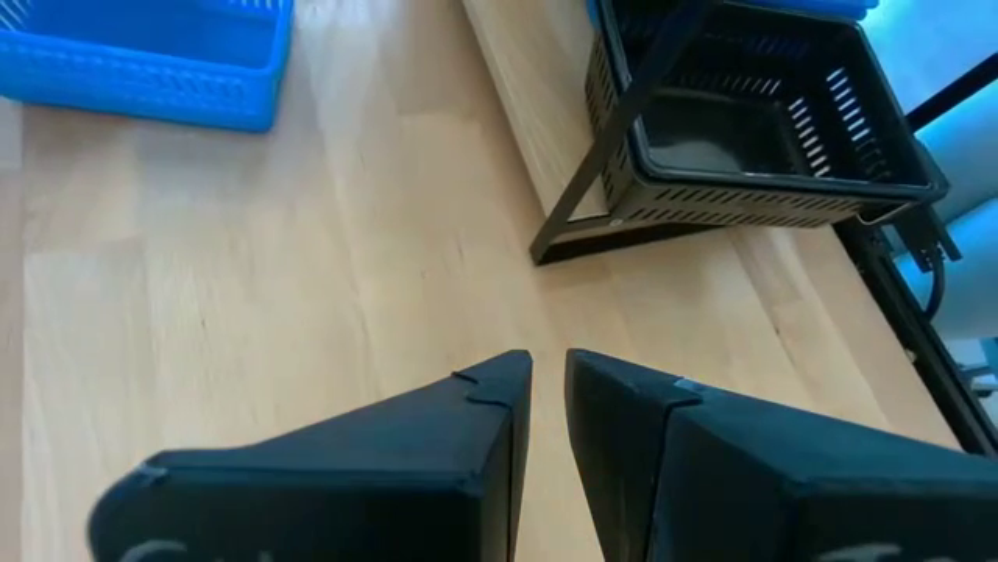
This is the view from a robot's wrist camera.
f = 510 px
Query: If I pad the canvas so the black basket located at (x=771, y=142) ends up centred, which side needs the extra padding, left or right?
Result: right
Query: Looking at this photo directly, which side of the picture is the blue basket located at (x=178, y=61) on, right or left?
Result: left
